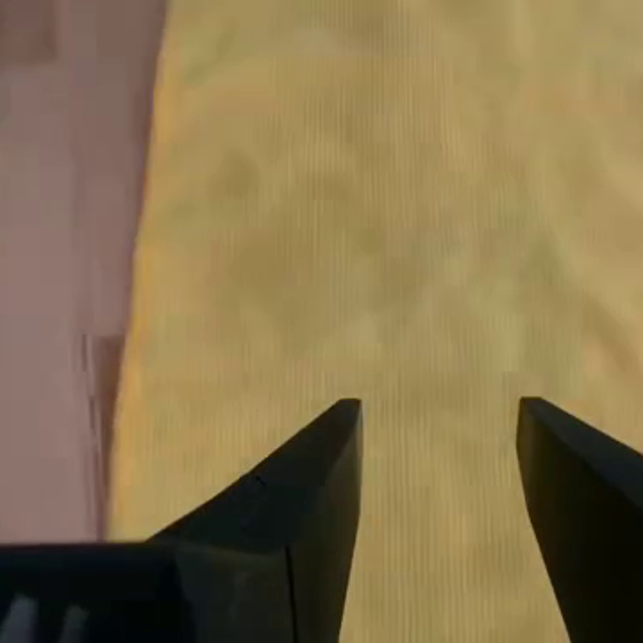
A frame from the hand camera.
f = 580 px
The planar move that aligns the end effector with the yellow towel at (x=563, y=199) is 5.9 centimeters right and 2.2 centimeters up.
Counting only the direction the gripper points, the yellow towel is ahead of the jaw tips by 13.0 centimeters.
